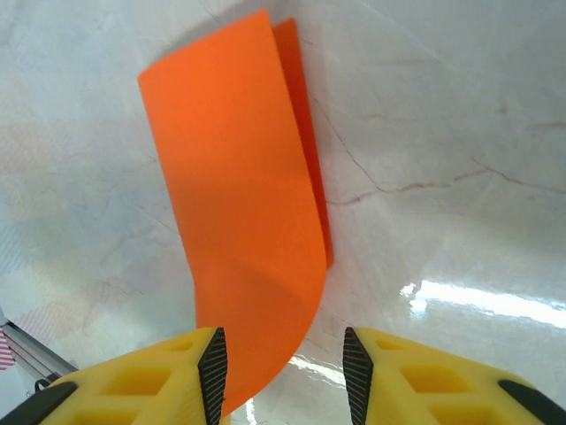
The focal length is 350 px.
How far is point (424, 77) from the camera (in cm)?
10.8
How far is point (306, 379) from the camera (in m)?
0.18
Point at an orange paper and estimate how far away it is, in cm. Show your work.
Location: (240, 181)
Opposite edges: (212, 34), (290, 357)
Size in the image = sqrt((290 - 212)^2 + (357 - 34)^2) = 332 px
True size: about 15.3 cm
Distance = focal length * true size / size in the image = 350 * 15.3 / 332 = 16.1 cm
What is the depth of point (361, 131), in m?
0.13
